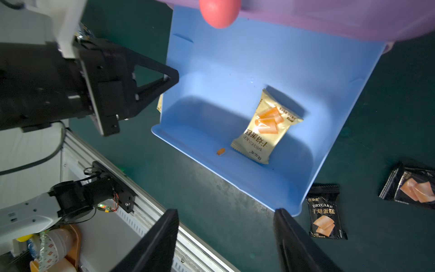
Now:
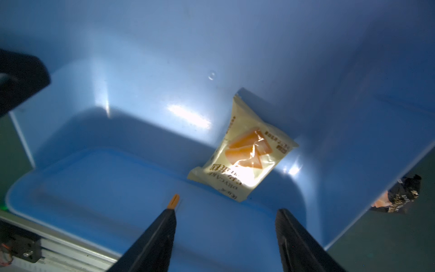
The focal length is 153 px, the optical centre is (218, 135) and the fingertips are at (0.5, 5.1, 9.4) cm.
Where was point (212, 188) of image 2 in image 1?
[245, 153]
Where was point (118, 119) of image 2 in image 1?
[199, 104]
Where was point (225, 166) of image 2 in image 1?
[255, 132]
